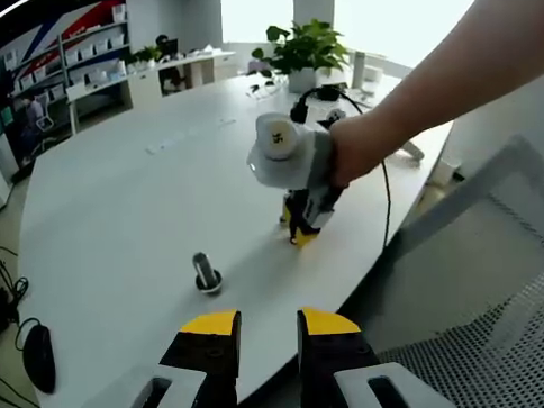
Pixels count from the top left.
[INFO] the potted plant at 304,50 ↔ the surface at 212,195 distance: 30.3 in
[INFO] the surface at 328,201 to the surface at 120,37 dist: 224.7 in
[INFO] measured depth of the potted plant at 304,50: 32.8 in
